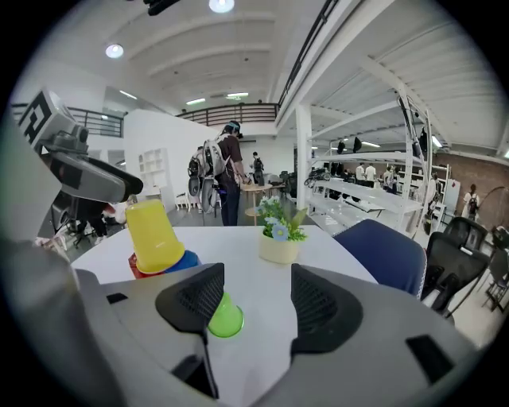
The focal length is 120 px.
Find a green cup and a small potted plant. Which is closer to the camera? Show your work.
Green cup: at (228, 312), depth ≈ 15.8 cm
Small potted plant: at (281, 235), depth ≈ 22.6 cm
Compare the depths: 15.8 < 22.6
Closer: green cup
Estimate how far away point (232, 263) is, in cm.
33.5
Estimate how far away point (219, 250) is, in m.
0.40
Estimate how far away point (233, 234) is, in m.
0.50
